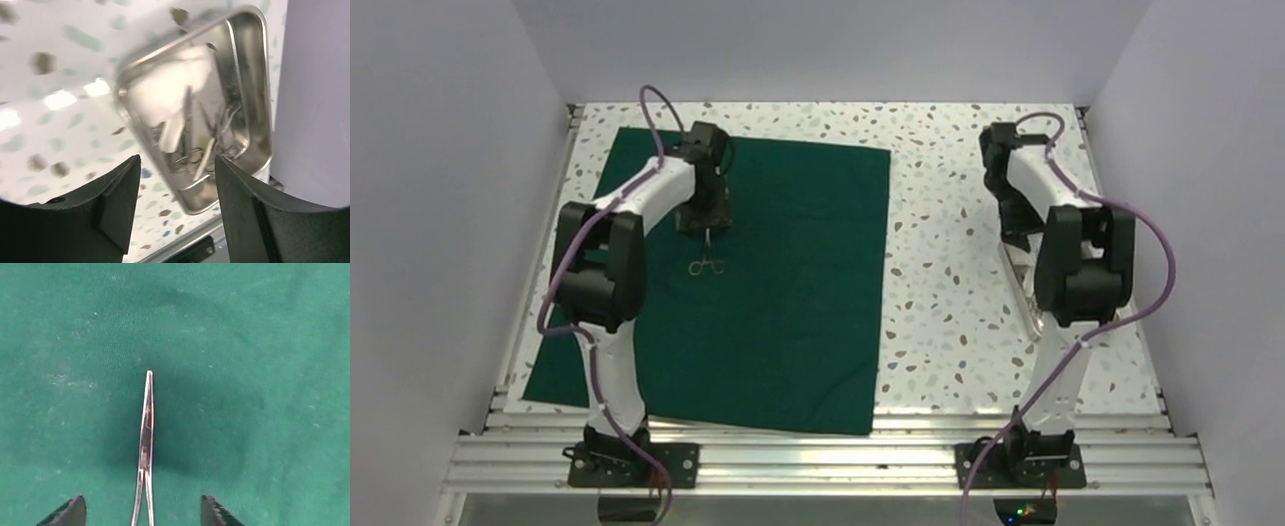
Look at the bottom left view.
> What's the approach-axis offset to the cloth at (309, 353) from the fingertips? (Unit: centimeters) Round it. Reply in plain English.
The approach depth from the fingertips to the cloth at (309, 353) is about 4 cm.
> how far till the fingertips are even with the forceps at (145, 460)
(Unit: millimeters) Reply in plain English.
Along where the gripper points, the separation between its tips and the forceps at (145, 460) is 22 mm.
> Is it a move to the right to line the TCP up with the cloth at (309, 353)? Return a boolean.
true
